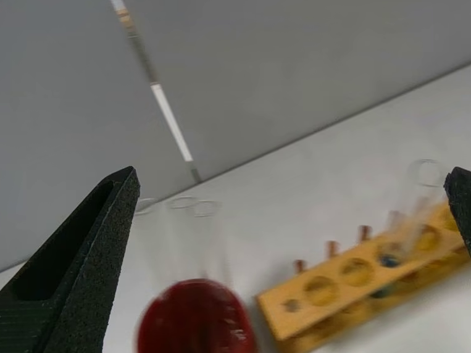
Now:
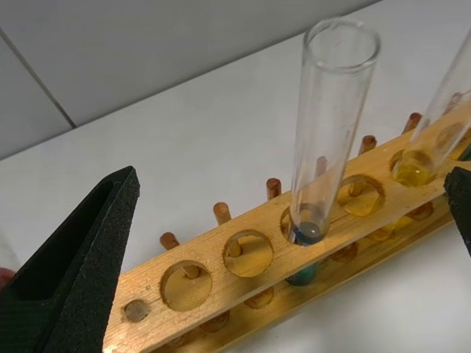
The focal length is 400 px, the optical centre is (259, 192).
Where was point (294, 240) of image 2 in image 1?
[385, 264]
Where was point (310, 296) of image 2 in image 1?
[385, 305]
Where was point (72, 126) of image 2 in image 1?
[198, 181]
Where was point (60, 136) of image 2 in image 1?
[191, 188]
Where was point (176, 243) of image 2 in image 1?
[303, 266]
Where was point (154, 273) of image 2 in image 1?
[300, 283]
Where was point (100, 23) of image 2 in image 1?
[232, 115]
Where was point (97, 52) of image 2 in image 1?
[226, 133]
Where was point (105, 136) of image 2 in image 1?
[224, 189]
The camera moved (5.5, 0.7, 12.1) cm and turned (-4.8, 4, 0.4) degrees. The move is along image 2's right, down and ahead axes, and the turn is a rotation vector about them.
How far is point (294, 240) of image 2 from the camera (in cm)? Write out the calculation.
In image 1: (385, 264)
Lens distortion: small
Without the rotation = (385, 264) rotated by (4.8, -4, -0.4) degrees = (354, 228)
Parallax in x = 354 − 294 = 60 px
Pixels from centre = 354 − 259 = 95 px
Depth = (focal length × move right − pixels from centre × move ahead) ÷ parallax = (400 × 5.5 − 95 × 12.1) ÷ 60 = (2200 − 1149.5) ÷ 60 = 1050.5 ÷ 60 = 17.5 cm
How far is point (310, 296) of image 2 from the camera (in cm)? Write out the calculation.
In image 1: (385, 305)
Lens distortion: small
Without the rotation = (385, 305) rotated by (4.8, -4, -0.4) degrees = (353, 267)
Parallax in x = 353 − 310 = 43 px
Pixels from centre = 353 − 259 = 94 px
Depth = (focal length × move right − pixels from centre × move ahead) ÷ parallax = (400 × 5.5 − 94 × 12.1) ÷ 43 = (2200 − 1137.4) ÷ 43 = 1062.6 ÷ 43 = 24.7 cm
